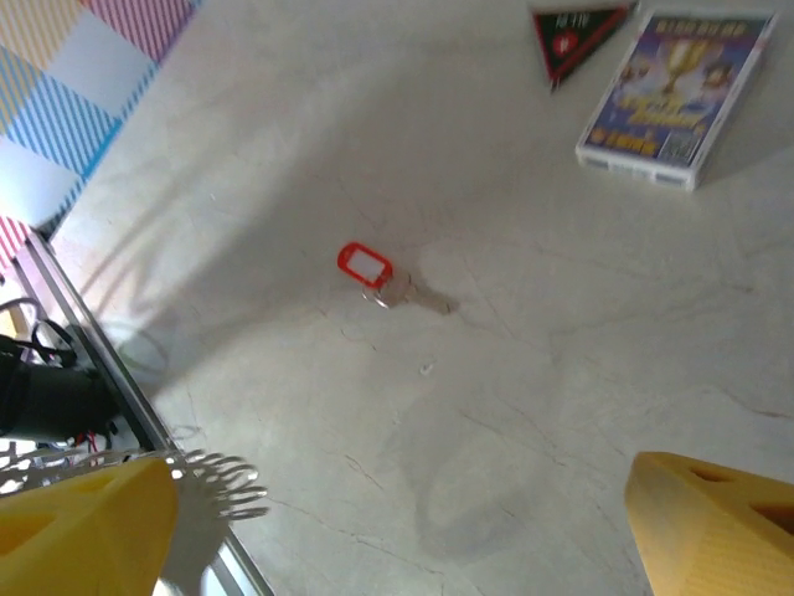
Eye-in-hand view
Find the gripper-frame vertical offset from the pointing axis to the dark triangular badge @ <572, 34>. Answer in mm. 88 millimeters up
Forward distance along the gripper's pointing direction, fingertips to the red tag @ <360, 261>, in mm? around 239 millimeters
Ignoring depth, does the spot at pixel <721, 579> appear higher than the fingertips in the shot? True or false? false
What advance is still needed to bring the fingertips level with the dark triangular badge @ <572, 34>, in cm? around 26.8 centimeters
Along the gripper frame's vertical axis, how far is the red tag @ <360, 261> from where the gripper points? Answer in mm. 50 millimeters down
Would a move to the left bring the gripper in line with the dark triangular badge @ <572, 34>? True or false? false
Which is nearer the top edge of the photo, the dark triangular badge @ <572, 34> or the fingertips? the dark triangular badge @ <572, 34>
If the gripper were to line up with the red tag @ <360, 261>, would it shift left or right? left
